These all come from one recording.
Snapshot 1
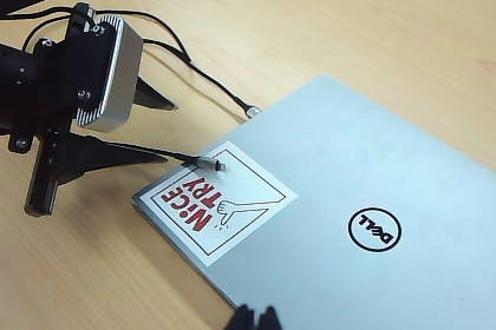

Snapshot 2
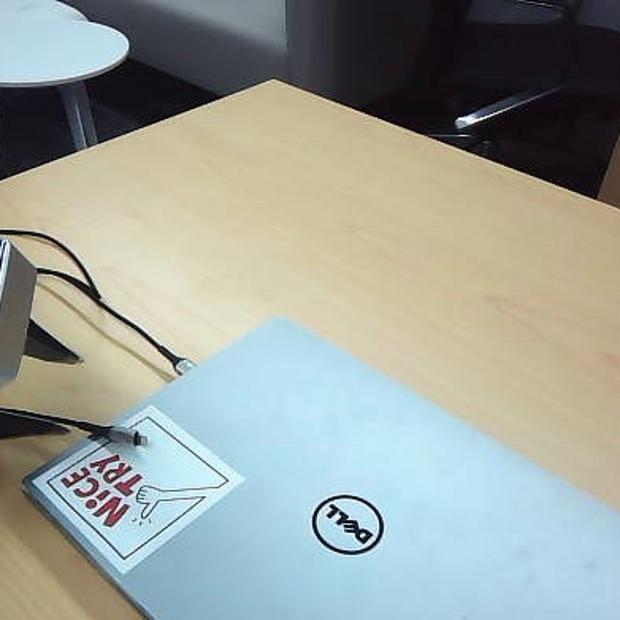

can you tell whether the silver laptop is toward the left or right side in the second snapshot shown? Right
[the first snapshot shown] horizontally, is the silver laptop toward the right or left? Right
